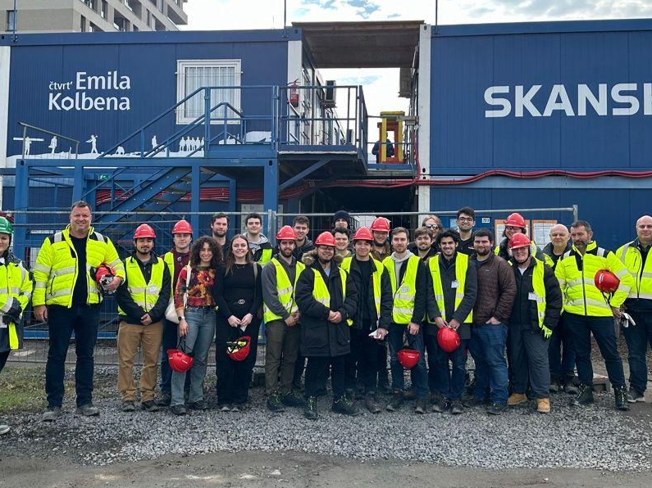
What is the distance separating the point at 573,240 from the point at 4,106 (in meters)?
12.9

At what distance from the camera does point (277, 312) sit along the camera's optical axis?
249 inches

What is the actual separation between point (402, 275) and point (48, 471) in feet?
12.2

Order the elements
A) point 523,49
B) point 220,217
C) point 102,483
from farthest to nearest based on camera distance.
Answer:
point 523,49 → point 220,217 → point 102,483

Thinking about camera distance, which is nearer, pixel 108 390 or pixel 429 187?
pixel 108 390

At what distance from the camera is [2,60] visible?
549 inches

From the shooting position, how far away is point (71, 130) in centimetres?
1401

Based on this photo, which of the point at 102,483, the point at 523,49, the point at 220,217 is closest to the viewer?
the point at 102,483

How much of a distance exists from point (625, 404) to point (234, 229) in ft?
25.1

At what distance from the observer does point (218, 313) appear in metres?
6.34

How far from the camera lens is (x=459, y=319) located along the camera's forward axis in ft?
20.7

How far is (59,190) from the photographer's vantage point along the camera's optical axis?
13478 millimetres

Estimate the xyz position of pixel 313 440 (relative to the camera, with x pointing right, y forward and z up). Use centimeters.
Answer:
(-11, 557, -174)

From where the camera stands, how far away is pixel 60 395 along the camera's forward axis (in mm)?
6217

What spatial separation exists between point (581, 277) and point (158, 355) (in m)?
4.65

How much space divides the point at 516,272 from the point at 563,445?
1.81 m

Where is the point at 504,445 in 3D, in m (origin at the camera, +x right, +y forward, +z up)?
(1.56, 5.52, -1.75)

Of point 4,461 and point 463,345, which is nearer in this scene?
point 4,461

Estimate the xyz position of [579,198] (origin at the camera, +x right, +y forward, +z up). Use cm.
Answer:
(502, 1217, 91)

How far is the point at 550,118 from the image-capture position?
40.5ft

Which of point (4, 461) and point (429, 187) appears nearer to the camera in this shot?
point (4, 461)

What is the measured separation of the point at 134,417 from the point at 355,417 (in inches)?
86.5

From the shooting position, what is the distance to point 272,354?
21.3ft
